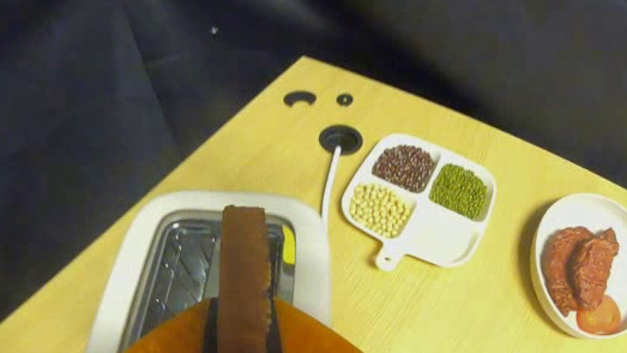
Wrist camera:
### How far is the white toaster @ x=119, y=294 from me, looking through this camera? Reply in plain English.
From the viewpoint of this photo, the white toaster @ x=119, y=294 is 19.1 centimetres away.

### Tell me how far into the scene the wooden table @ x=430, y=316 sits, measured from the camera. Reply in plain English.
The depth at the wooden table @ x=430, y=316 is 35.6 centimetres.

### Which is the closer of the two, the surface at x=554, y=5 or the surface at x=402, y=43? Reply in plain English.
Measured from the camera, the closer of the surface at x=554, y=5 and the surface at x=402, y=43 is the surface at x=554, y=5.

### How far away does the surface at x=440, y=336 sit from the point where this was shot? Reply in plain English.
The distance between the lens and the surface at x=440, y=336 is 34.0 centimetres.

